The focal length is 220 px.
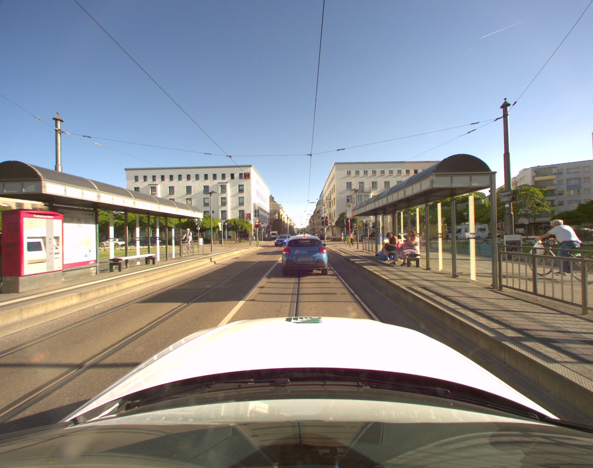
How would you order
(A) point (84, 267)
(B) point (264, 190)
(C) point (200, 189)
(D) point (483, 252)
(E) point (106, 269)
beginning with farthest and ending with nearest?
(B) point (264, 190)
(C) point (200, 189)
(D) point (483, 252)
(E) point (106, 269)
(A) point (84, 267)

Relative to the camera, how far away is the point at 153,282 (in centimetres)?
711

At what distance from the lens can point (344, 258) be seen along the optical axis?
1138 cm

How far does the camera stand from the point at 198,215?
1223 cm

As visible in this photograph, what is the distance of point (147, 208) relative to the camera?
27.0ft

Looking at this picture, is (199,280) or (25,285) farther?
(199,280)

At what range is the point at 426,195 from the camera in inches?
294

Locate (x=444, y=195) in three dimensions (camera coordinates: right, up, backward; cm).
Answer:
(401, 104, -620)

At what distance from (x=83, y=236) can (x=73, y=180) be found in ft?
7.34

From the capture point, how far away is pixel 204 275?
8.69 metres

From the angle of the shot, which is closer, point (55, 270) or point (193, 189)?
point (55, 270)

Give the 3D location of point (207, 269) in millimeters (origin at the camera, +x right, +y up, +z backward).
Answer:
(-4235, -1652, -10133)

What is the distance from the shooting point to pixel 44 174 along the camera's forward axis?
5047 millimetres

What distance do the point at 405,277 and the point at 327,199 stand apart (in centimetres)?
6427

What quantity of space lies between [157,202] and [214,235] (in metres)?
46.4

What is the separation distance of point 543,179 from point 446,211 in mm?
44226

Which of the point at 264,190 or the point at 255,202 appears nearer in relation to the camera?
the point at 255,202

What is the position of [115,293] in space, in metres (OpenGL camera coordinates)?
(-4.73, -1.54, -5.66)

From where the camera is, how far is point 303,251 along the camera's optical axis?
7906mm

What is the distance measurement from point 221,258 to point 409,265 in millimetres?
10369

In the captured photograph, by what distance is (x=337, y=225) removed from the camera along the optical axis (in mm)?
46035

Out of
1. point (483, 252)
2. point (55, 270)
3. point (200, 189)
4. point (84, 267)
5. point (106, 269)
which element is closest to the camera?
point (55, 270)

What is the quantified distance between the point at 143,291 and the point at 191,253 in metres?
8.33
